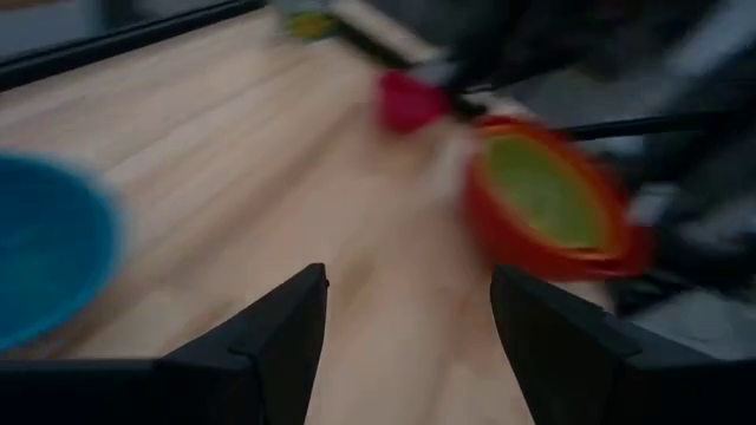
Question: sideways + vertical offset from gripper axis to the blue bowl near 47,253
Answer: 10.5 in to the left / 2.8 in down.

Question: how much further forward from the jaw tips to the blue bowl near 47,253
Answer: 6.5 in.

